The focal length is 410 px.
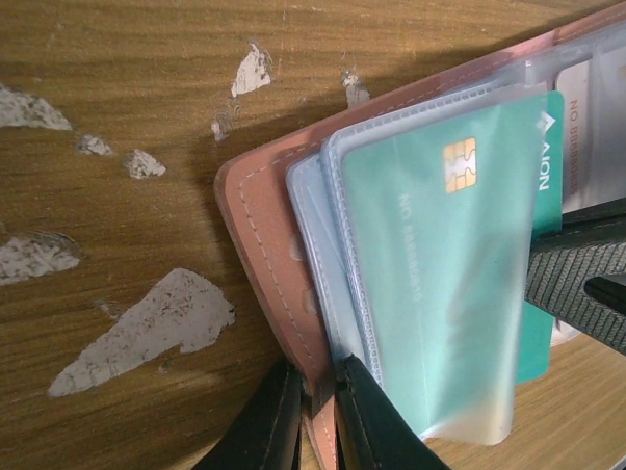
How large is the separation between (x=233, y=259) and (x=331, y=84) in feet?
0.132

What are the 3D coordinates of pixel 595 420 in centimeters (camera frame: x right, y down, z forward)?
(14.7, 9.6, 20.8)

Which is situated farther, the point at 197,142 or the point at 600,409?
the point at 600,409

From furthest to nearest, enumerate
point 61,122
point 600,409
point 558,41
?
point 600,409 → point 558,41 → point 61,122

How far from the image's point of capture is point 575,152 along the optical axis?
118mm

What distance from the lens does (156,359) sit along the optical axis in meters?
0.079

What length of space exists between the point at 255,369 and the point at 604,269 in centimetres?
8.6

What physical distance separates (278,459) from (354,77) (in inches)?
2.88

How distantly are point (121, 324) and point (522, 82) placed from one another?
10.2 centimetres

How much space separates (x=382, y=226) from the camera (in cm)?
8.4

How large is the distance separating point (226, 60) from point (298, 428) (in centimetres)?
7.5

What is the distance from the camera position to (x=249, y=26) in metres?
0.071

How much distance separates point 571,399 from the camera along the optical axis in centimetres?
18.6

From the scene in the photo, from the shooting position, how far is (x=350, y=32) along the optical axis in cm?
8.2

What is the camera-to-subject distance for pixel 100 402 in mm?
75

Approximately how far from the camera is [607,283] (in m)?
0.099

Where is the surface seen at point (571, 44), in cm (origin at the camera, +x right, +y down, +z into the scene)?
(7.0, -5.2, 10.9)

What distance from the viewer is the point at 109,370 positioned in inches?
2.94

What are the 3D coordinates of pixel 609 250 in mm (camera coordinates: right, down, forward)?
(69, 3, 93)

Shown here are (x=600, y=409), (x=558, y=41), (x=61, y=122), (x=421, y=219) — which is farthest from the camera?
(x=600, y=409)

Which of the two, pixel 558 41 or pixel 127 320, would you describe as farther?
pixel 558 41

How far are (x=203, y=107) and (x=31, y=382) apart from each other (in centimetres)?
5.5

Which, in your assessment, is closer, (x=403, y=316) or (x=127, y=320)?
(x=127, y=320)
